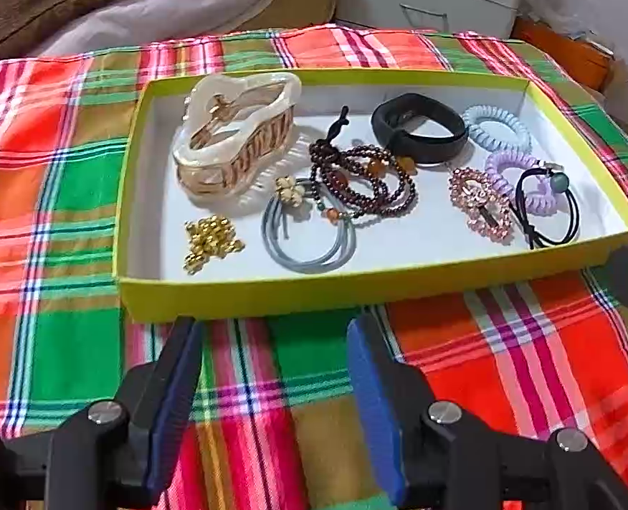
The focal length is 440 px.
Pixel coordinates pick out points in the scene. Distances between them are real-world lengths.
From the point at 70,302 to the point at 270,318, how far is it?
0.094 m

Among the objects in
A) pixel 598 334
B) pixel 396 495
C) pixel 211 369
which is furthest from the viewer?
pixel 598 334

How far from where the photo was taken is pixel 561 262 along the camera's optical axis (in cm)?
20.7

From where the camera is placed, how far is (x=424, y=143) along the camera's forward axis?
247 millimetres

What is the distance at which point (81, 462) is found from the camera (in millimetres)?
61

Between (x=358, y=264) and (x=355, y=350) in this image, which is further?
(x=358, y=264)

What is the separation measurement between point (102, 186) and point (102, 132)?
0.168ft

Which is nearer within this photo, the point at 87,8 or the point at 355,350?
the point at 355,350

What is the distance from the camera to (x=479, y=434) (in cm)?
7.5

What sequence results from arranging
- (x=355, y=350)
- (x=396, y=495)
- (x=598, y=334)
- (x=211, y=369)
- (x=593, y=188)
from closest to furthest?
1. (x=396, y=495)
2. (x=355, y=350)
3. (x=211, y=369)
4. (x=598, y=334)
5. (x=593, y=188)

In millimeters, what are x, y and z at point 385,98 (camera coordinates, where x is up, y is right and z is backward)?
(104, 49, -281)

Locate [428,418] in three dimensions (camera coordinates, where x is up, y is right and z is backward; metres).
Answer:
(-0.032, 0.023, -0.081)

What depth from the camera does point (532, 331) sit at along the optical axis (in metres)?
0.200

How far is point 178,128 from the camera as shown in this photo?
0.261m

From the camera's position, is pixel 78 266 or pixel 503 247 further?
pixel 503 247

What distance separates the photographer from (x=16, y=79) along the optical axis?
27.4cm

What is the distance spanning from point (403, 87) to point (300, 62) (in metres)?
0.081

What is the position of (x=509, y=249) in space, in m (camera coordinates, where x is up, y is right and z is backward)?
(0.001, 0.108, -0.227)

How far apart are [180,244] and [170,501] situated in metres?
0.120

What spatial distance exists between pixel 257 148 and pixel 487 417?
6.76 inches

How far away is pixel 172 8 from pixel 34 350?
490 mm

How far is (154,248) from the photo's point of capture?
0.204 m

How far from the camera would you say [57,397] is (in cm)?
15.5
